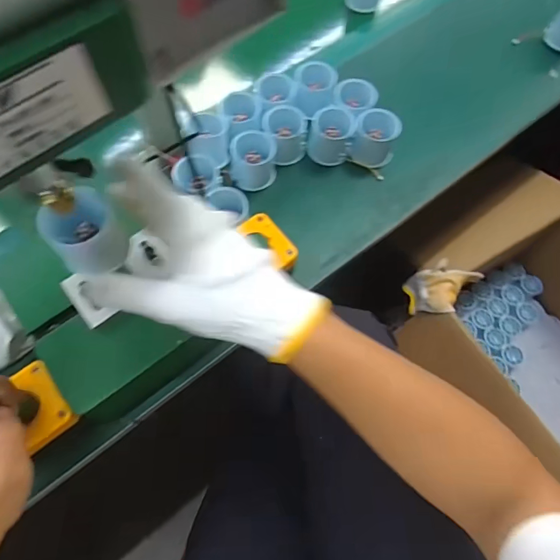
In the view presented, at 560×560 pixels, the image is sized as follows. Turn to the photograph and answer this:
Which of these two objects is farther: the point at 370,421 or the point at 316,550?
the point at 316,550

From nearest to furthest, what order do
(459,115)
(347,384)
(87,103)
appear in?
(87,103)
(347,384)
(459,115)

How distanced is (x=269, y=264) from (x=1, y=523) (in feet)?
0.89

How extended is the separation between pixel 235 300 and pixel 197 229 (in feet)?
0.19

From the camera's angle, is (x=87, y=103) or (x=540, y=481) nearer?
(x=87, y=103)

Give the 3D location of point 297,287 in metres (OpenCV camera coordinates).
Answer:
(0.014, 0.005, 0.317)

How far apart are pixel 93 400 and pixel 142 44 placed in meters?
0.32

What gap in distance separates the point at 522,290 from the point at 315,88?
0.90 m

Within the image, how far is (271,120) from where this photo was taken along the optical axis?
0.54 meters

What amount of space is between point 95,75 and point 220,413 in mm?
483

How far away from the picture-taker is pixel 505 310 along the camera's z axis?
111.8 cm

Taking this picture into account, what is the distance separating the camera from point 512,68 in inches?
26.94

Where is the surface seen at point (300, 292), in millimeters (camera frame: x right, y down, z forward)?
(15, 9, 314)

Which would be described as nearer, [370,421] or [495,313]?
[370,421]

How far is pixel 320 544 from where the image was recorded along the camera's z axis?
1.426 feet

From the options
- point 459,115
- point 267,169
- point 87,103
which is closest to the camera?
point 87,103

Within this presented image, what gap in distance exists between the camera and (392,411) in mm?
329

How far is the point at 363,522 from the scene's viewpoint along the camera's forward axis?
16.40 inches

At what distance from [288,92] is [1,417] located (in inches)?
18.67

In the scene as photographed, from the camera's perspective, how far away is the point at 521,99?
0.67 meters

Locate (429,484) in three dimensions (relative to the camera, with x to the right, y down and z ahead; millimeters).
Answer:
(117, 161, 331)

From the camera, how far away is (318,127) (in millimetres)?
528

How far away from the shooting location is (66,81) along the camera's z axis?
0.524 ft
